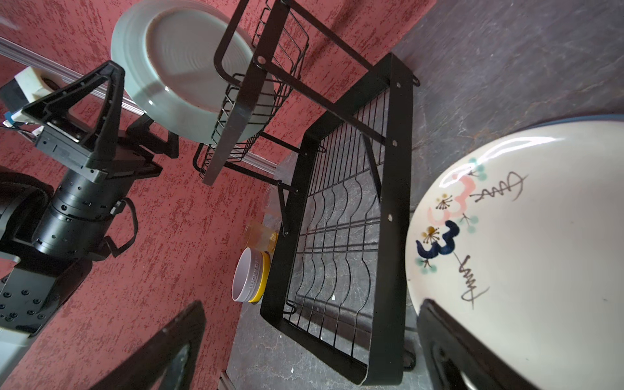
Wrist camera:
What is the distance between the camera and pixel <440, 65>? Roughly 33.5 centimetres
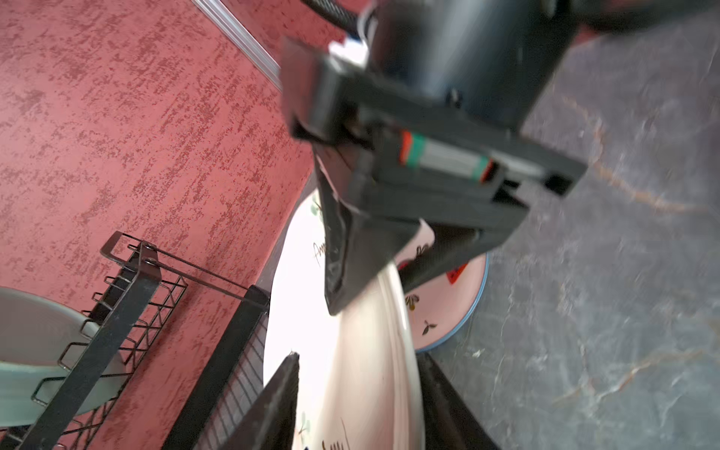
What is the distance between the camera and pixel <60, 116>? Roughly 42.0 centimetres
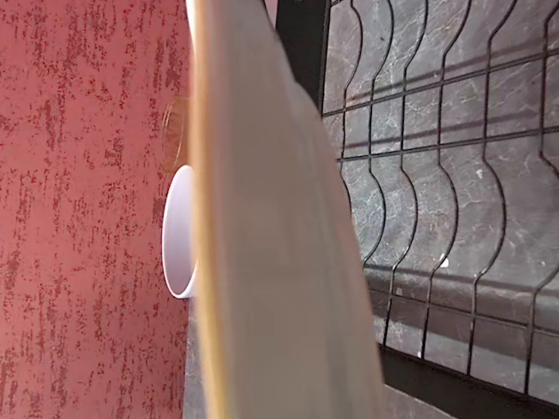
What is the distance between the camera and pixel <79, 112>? Roughly 76.2 centimetres
